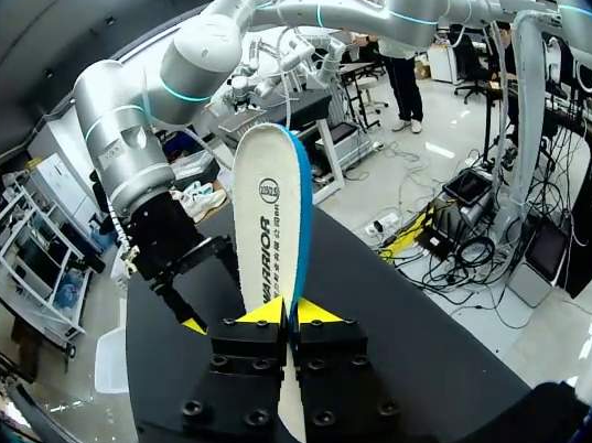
the surface at x=182, y=371 or the surface at x=431, y=72 nearer to camera
A. the surface at x=182, y=371
B. the surface at x=431, y=72

A

the surface at x=431, y=354 or the surface at x=322, y=239 nearer to camera
A. the surface at x=322, y=239
B. the surface at x=431, y=354

B

the surface at x=165, y=349 or the surface at x=430, y=261 nearer to camera
A. the surface at x=430, y=261
B. the surface at x=165, y=349

B

How far from the surface at x=182, y=371 is the surface at x=165, y=349?
A. 12.6 cm
B. 8.7 cm
C. 6.0 cm
D. 4.2 cm

B

If you stretched a string from the surface at x=167, y=266 straight to the surface at x=430, y=261, how long would it be?
A. 115.5 cm
B. 51.7 cm
C. 172.5 cm
D. 77.3 cm

A

Give the depth of the surface at x=167, y=266 relative to the camera.
A. 24.8 cm
B. 54.4 cm

A

